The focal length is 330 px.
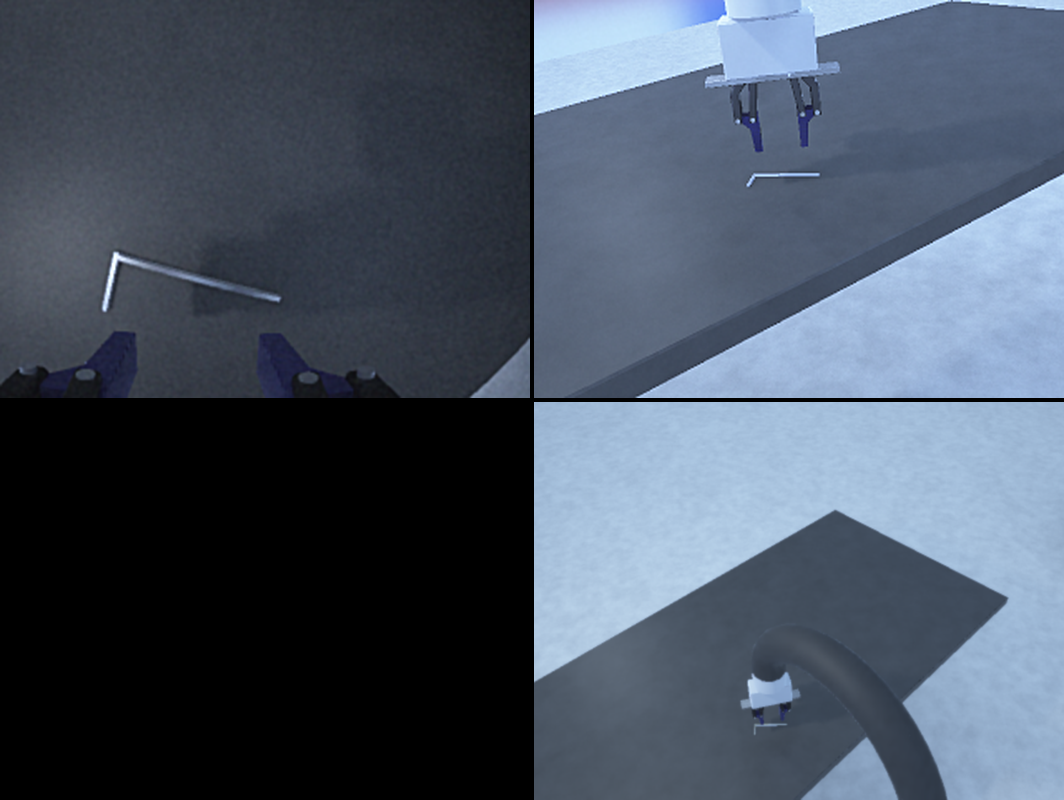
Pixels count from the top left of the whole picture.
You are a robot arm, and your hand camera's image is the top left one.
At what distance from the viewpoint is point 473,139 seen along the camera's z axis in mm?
168

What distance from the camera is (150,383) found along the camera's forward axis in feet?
0.449

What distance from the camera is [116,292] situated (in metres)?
0.134

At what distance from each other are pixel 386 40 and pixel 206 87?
0.328 ft

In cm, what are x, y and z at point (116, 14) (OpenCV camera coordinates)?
(-6.7, -9.2, 13.4)

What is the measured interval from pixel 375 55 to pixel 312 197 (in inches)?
3.24

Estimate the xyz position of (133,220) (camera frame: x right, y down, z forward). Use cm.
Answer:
(-5.6, 0.9, 13.6)

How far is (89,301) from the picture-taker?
0.132m

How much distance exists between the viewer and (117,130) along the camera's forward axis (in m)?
0.135

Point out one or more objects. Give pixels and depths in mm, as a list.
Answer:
- hex key (175, 274): 136 mm

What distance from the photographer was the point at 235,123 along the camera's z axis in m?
0.144

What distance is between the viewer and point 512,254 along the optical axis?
0.175 m

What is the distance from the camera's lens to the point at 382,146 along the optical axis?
156 mm
